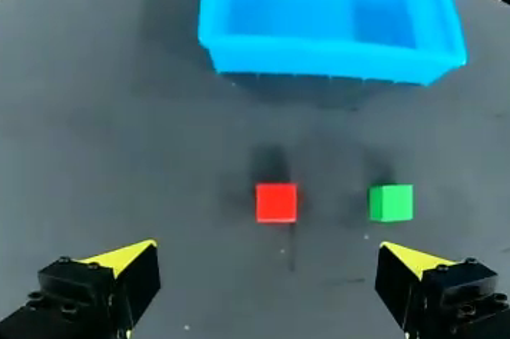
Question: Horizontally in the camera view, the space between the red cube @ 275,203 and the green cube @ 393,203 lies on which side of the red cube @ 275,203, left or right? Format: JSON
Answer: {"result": "right"}

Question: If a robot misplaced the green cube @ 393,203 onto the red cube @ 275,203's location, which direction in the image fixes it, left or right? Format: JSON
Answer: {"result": "right"}

